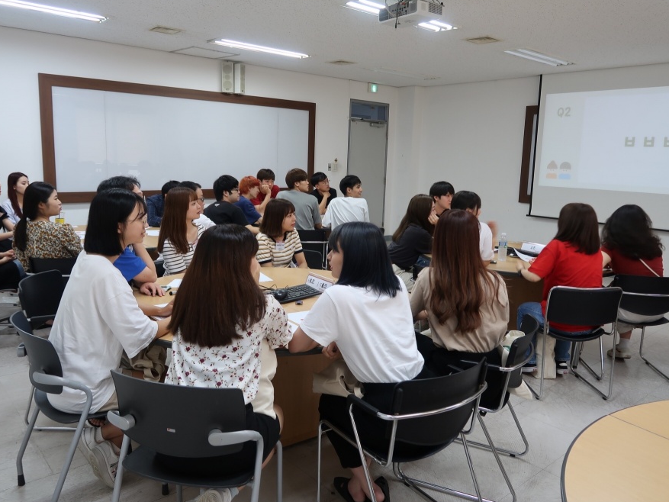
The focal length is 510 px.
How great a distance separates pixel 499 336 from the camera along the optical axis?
2.40 m

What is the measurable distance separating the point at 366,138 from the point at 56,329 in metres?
7.76

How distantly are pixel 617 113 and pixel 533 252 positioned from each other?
12.6 feet

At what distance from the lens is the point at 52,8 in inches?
189

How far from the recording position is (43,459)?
2573mm

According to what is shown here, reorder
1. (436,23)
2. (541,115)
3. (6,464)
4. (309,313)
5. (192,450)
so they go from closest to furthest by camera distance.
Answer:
(192,450) → (309,313) → (6,464) → (436,23) → (541,115)

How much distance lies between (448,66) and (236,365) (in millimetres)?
6537

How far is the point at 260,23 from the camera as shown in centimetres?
515

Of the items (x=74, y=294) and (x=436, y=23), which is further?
(x=436, y=23)

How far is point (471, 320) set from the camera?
2315 millimetres

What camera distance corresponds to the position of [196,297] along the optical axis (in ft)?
5.72

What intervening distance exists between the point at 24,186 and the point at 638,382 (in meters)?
5.65

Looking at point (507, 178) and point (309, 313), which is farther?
point (507, 178)

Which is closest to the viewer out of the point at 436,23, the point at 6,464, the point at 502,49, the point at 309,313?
the point at 309,313

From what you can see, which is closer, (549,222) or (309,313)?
(309,313)

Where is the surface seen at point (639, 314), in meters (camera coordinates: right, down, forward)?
(2.20, 0.46, 3.69)

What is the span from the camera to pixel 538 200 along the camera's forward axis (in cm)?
801

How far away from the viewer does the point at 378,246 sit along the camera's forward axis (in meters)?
1.98

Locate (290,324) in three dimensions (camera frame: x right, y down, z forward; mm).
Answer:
(-188, 312, 2163)

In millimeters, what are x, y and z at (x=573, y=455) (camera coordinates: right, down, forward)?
(613, 524, 1315)

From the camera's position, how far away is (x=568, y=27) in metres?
4.93

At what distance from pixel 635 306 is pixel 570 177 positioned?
447 centimetres

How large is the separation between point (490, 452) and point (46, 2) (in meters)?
5.18
